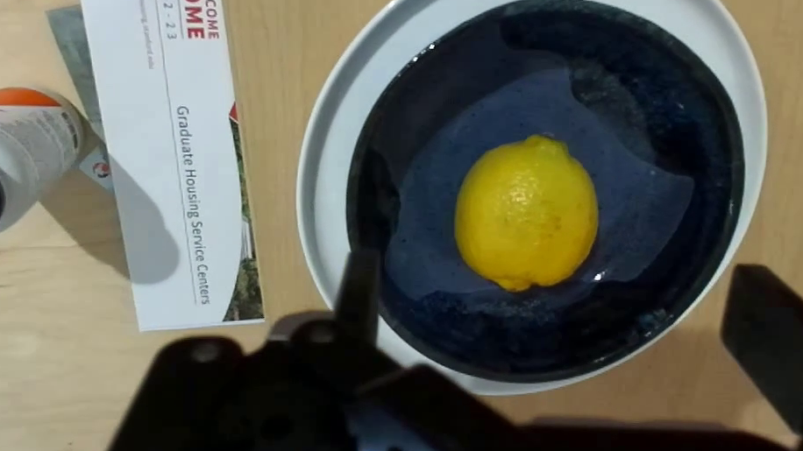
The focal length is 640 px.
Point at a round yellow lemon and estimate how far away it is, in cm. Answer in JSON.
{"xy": [526, 213], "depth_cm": 29.4}
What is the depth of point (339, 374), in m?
0.10
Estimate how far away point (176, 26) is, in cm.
32.8
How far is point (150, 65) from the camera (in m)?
0.33
